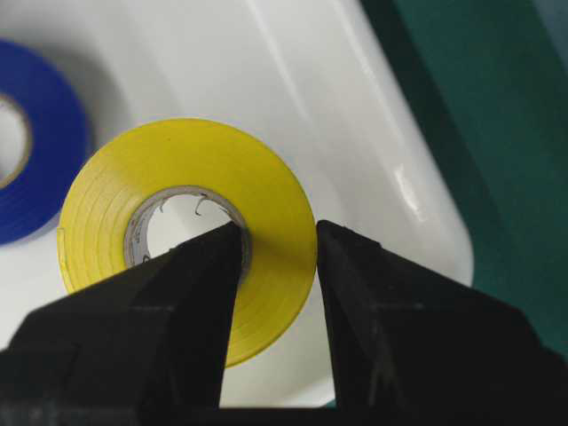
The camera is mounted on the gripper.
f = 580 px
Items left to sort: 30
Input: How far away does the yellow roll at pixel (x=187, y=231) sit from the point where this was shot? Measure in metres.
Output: around 0.228 meters
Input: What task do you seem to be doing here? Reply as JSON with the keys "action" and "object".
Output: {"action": "picking up or placing", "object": "yellow roll of tape"}
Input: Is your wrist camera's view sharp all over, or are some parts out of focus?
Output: Some parts are out of focus, including the dark gripper fingers at the bottom edge.
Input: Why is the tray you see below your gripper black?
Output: The tray isn't black; it is white.
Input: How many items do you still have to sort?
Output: 30 items
